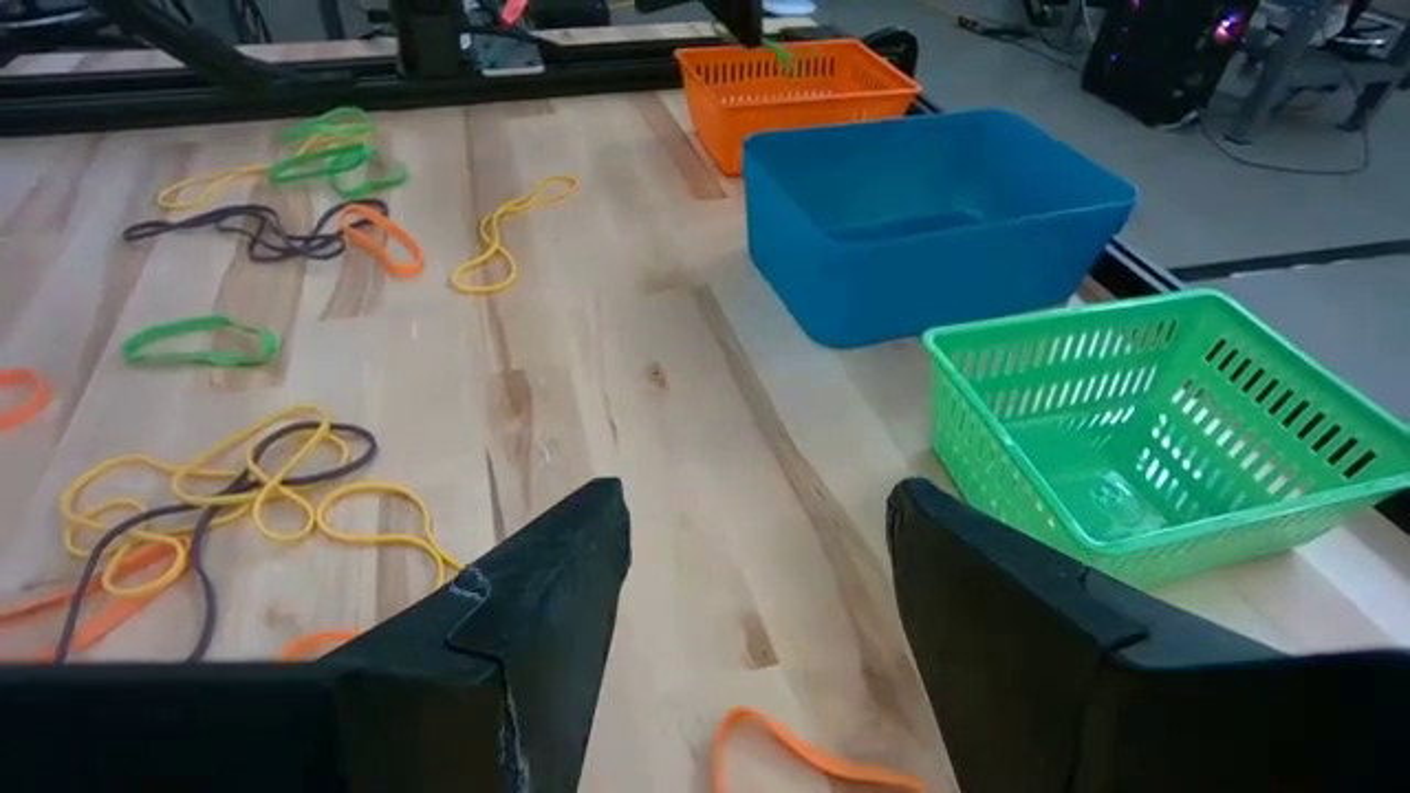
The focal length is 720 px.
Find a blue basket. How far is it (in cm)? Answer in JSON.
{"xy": [952, 175], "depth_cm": 46.4}
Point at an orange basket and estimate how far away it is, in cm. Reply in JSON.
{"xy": [829, 69], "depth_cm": 57.7}
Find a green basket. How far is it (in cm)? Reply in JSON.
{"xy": [1153, 437], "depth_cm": 32.6}
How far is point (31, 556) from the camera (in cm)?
26.2
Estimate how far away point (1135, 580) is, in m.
0.25
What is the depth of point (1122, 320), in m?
0.31
